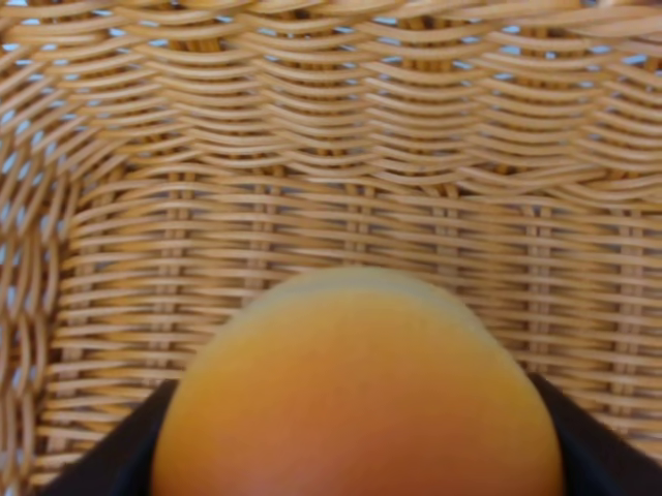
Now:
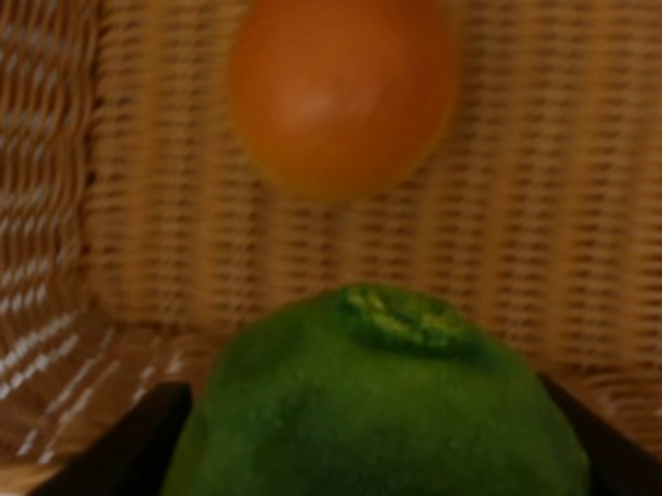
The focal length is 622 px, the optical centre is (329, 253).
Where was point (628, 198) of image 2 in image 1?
out of view
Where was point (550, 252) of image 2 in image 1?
out of view
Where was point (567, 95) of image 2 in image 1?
[660, 338]
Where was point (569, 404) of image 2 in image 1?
on the gripper
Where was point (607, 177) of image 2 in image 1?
out of view
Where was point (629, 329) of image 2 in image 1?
out of view
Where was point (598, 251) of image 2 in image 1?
out of view
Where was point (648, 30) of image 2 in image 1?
out of view
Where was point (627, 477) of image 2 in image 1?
on the gripper
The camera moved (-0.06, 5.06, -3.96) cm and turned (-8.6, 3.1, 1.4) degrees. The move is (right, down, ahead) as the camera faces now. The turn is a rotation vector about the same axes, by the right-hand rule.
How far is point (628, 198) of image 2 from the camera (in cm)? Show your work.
Same point in image 1: out of view, so can't triangulate
Depth by eye: about 22.6 cm
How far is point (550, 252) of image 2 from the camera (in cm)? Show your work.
Same point in image 1: out of view, so can't triangulate
Depth by eye: about 22.5 cm
